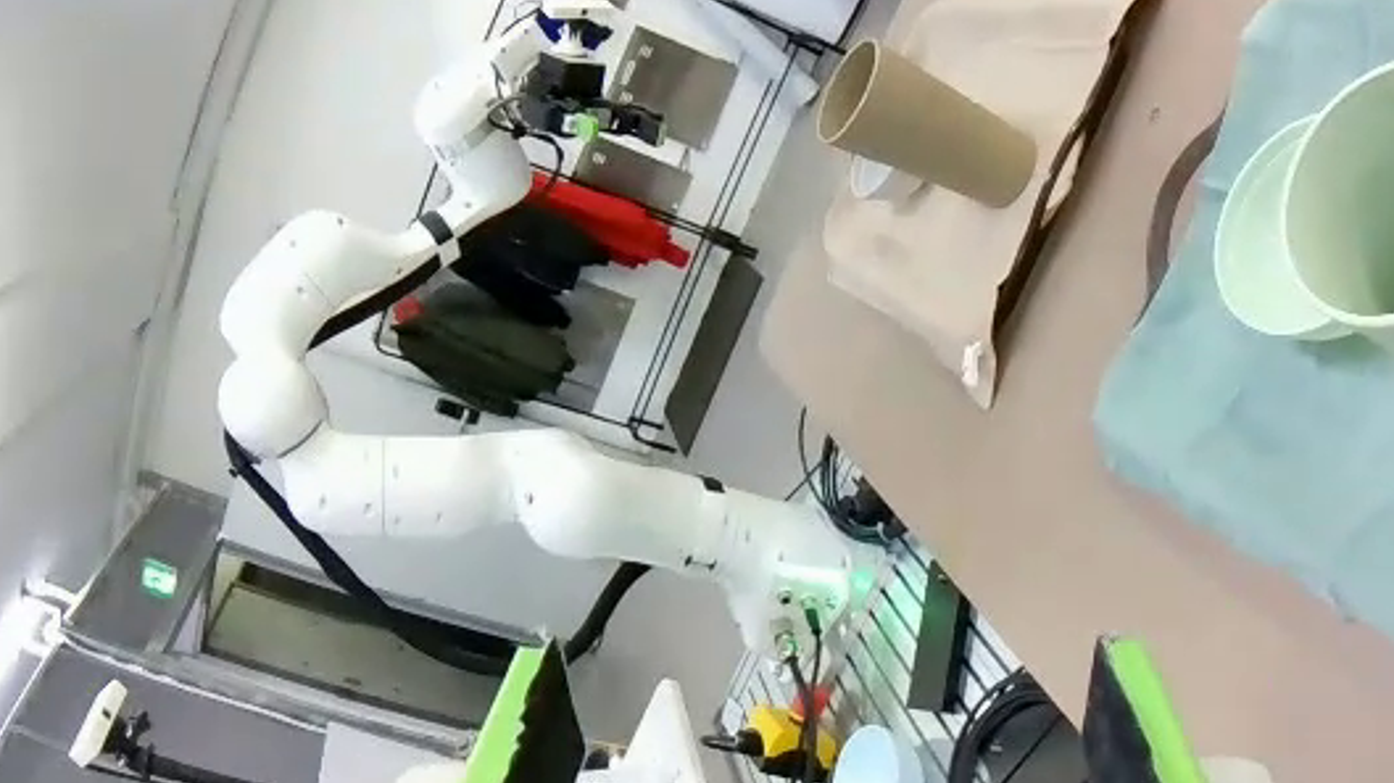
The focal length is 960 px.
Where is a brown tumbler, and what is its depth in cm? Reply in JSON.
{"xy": [920, 130], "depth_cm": 68.6}
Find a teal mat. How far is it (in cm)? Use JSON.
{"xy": [1384, 483], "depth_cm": 37.1}
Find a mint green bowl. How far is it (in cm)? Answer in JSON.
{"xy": [1255, 246], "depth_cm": 43.4}
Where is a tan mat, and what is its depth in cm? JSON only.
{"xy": [1005, 40], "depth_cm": 79.9}
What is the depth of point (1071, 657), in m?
0.534
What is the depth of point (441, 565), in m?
4.349
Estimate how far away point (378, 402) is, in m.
4.185
